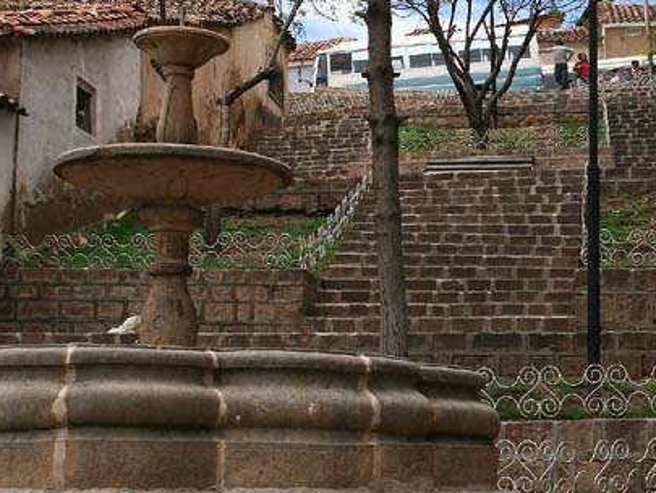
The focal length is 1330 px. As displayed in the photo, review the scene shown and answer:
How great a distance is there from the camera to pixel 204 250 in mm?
17556

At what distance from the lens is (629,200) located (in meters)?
20.1

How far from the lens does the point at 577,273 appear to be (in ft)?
51.4

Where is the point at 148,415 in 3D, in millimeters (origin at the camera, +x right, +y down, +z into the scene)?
(-741, 698, 5555)

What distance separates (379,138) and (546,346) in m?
3.82

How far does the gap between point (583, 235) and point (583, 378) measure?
5912 mm

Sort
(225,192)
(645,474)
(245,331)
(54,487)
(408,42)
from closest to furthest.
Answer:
1. (54,487)
2. (225,192)
3. (645,474)
4. (245,331)
5. (408,42)

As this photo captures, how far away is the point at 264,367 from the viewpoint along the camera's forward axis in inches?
232

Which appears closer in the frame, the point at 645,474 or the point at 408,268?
the point at 645,474

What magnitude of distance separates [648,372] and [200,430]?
8896 mm

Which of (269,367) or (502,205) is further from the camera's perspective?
(502,205)

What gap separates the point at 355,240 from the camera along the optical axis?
58.7 feet

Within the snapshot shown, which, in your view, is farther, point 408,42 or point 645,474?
point 408,42

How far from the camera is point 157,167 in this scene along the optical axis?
758cm

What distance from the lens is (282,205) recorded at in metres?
21.3

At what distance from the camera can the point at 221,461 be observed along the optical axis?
5.67 meters

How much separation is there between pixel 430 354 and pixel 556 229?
5.19 m

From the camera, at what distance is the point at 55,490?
216 inches

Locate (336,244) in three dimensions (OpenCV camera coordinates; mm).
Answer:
(109, -33, 17858)

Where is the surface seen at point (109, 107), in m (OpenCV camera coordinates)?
(-3.58, -2.27, 21.97)

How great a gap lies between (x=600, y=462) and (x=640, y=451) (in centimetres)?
37

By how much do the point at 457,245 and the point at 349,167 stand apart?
808 centimetres

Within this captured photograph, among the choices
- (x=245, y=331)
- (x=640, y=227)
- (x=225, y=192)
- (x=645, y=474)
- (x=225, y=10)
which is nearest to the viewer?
(x=225, y=192)
